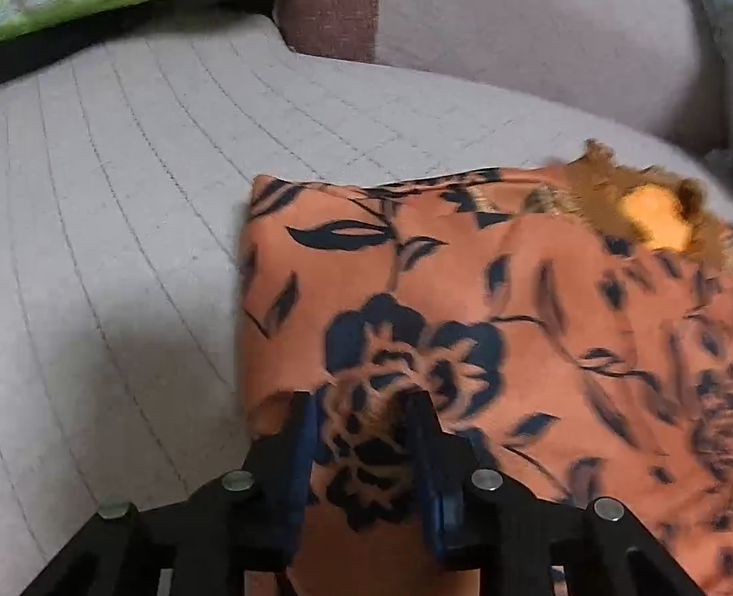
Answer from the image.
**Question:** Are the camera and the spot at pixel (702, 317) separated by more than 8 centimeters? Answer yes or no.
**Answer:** yes

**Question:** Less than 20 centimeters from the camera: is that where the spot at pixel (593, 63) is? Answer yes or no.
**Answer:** no

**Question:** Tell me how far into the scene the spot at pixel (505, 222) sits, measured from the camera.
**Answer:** 16.6 centimeters

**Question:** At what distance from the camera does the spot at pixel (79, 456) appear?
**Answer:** 12.0 centimeters

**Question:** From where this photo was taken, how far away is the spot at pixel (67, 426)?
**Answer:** 12.6 centimeters

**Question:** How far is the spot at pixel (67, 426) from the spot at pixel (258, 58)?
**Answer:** 30.6 centimeters

